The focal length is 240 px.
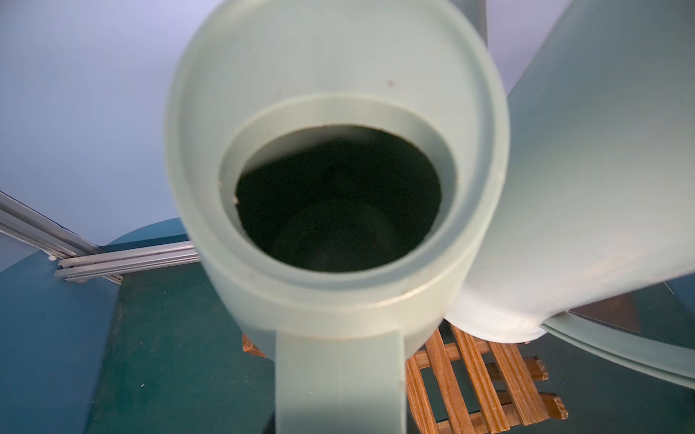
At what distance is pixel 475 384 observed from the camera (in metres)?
0.285

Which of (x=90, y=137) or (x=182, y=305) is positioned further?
(x=182, y=305)

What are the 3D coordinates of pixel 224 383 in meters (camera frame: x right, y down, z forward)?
(-0.211, 0.268, 0.402)

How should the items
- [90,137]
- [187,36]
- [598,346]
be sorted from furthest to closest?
[90,137], [187,36], [598,346]

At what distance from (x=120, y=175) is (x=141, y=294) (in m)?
0.262

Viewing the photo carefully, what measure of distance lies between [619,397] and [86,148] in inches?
34.25

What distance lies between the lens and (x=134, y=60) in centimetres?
23.5

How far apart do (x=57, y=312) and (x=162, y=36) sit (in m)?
0.452

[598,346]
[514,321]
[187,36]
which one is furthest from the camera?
[187,36]

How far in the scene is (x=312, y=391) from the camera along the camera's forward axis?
0.155 feet

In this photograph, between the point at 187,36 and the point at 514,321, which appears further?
the point at 187,36

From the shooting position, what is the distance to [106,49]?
0.223 m

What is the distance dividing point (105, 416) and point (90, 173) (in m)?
0.369

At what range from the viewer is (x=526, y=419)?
0.270m

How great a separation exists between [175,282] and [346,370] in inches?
22.32

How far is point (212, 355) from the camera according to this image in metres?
0.421

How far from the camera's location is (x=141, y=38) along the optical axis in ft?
0.728

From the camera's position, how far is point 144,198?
1.221 feet

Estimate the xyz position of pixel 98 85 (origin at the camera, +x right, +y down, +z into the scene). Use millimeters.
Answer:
(-247, -122, 245)

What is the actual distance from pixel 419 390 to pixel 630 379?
1.457 feet

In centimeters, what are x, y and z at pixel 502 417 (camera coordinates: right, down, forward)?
(17.8, 21.6, 27.0)

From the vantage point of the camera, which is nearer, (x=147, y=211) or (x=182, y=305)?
(x=147, y=211)

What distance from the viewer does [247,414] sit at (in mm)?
380
